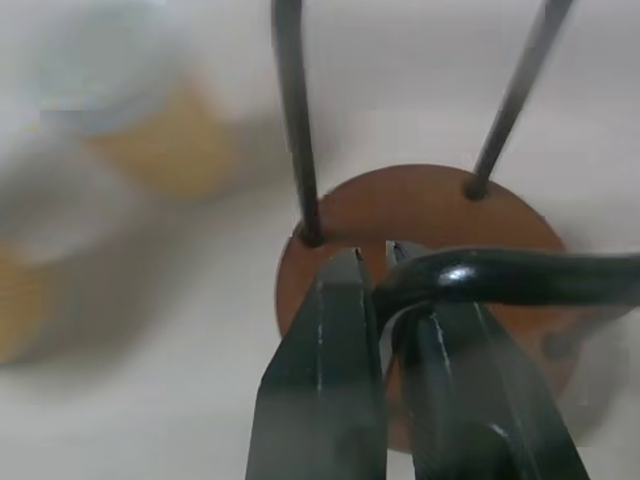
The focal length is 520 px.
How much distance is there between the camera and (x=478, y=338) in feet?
0.22

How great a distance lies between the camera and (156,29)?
22.7 centimetres

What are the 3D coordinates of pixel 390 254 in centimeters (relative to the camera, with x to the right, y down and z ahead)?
(1.2, 0.2, 9.1)

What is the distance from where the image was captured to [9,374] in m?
0.26

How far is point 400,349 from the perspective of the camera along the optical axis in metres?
0.08

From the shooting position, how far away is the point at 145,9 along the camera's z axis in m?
0.23

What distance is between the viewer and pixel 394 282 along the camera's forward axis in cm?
7.4

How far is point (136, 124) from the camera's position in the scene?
231 mm

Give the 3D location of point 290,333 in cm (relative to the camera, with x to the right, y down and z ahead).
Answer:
(-0.4, 1.3, 7.2)

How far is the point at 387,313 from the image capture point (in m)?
0.07

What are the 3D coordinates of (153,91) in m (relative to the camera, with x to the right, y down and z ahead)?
(-0.073, -0.065, 0.225)

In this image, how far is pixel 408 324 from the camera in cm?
7.4

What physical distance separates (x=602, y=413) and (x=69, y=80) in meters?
0.25

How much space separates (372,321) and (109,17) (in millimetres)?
223
